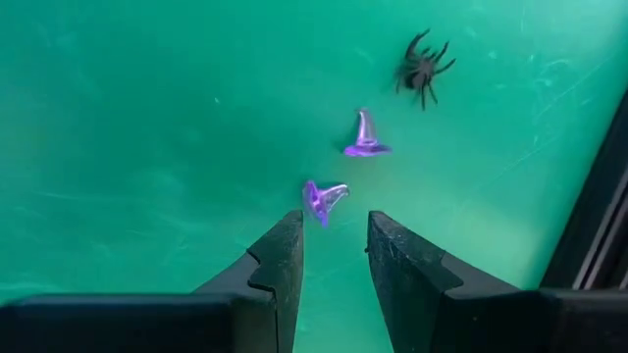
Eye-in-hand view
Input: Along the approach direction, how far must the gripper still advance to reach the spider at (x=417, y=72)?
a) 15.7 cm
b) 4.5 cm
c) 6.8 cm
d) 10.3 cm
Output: c
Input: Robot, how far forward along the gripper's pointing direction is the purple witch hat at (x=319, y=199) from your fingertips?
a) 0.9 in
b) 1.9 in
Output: b
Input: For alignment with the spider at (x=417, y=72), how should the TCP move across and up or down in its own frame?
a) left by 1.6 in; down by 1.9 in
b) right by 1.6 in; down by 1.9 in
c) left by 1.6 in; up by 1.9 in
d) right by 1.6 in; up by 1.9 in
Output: d
